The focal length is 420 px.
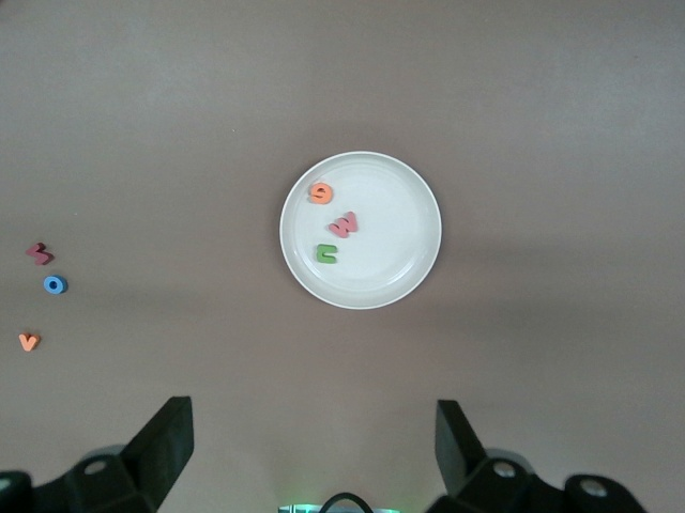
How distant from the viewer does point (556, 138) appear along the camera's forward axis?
1.645 feet

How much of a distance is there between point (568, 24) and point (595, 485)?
53.1 cm

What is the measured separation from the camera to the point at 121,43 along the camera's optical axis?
1.555 ft

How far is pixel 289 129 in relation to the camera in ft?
1.64

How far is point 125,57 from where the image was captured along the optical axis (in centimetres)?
47.8

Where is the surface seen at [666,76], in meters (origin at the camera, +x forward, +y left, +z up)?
(0.483, -0.377, 0.214)

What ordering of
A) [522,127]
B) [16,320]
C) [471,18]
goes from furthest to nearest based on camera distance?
[16,320], [522,127], [471,18]

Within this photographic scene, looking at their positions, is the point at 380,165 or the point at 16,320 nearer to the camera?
the point at 380,165

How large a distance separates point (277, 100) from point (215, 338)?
32.6 centimetres

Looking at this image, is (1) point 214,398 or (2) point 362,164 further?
(1) point 214,398

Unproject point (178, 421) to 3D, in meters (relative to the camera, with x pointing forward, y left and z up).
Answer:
(0.136, 0.055, -0.054)

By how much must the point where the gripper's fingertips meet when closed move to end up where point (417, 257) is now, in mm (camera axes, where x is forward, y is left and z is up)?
(367, -104, 61)

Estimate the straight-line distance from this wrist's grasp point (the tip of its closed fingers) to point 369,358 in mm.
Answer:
428

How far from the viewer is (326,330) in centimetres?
57.1

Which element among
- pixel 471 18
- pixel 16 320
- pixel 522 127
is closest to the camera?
pixel 471 18

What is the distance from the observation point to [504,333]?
0.57m

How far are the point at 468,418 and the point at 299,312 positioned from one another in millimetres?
296

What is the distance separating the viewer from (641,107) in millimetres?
492

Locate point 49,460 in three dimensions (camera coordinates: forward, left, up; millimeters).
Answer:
(631, 454, -311)

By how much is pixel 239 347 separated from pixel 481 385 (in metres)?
0.35

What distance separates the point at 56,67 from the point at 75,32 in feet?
0.15

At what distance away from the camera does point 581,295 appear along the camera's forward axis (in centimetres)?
55.5

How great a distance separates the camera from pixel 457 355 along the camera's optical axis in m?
0.58

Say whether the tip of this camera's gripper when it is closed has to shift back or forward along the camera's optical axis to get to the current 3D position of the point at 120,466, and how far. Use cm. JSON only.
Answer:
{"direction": "back", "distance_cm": 5.4}

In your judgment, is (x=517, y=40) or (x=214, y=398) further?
(x=214, y=398)

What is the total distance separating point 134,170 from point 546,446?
69.8 centimetres

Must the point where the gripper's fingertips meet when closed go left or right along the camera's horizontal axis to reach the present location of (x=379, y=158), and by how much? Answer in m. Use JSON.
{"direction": "right", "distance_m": 0.051}
